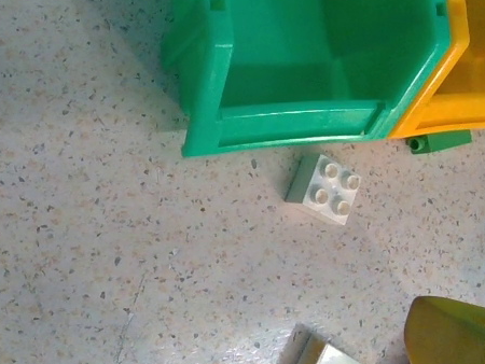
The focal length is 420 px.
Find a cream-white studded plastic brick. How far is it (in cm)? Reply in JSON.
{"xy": [323, 189], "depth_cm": 24.0}
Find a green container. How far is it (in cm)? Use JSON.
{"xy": [309, 35], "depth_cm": 26.1}
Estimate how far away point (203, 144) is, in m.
0.20
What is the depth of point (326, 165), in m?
0.24
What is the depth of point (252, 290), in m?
0.24
